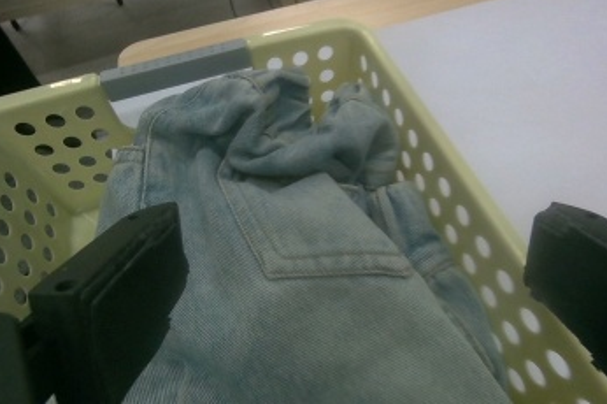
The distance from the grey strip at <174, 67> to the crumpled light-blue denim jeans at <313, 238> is 0.12 m.
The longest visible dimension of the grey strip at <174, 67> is 0.08 m.
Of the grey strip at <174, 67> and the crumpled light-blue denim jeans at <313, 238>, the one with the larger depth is the grey strip.
